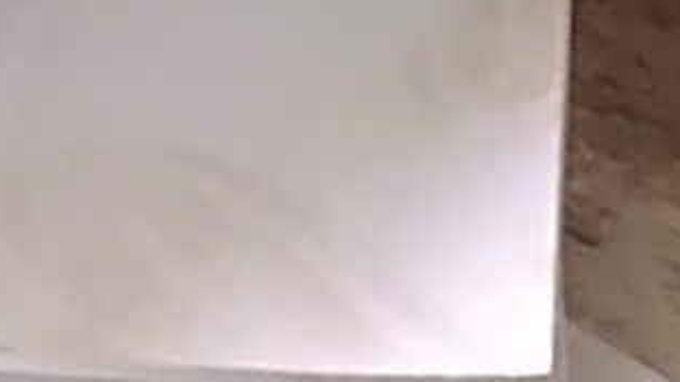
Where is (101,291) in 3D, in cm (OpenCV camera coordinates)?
(-8.1, 3.4, 50.6)

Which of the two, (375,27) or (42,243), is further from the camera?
(375,27)

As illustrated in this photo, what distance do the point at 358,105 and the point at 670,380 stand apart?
6.39 inches

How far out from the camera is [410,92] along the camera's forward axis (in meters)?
0.578

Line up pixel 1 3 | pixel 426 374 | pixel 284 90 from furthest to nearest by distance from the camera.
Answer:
pixel 1 3 > pixel 284 90 > pixel 426 374

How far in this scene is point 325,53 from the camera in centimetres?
59.8

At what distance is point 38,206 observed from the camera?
53.8 centimetres

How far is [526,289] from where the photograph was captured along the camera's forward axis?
49.3 centimetres

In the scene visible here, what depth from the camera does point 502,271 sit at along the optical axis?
0.500 metres

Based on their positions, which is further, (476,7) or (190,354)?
(476,7)

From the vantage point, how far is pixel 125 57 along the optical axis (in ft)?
1.974

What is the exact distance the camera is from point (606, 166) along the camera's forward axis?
0.682 metres

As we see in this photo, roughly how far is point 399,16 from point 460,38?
0.095 ft

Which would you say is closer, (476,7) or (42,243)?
(42,243)

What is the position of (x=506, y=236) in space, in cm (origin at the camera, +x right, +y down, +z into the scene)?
(5.6, 1.5, 51.1)

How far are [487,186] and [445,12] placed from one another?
10.5 centimetres

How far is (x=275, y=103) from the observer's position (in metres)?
0.578

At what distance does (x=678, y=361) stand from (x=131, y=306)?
0.750 ft

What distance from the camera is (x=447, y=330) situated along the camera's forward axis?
486 millimetres

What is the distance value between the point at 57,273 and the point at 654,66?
13.53 inches

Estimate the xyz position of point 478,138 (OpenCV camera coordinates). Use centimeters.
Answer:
(5.0, -1.9, 55.2)

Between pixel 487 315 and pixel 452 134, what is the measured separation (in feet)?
0.303

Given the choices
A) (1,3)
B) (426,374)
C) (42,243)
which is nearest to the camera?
(426,374)
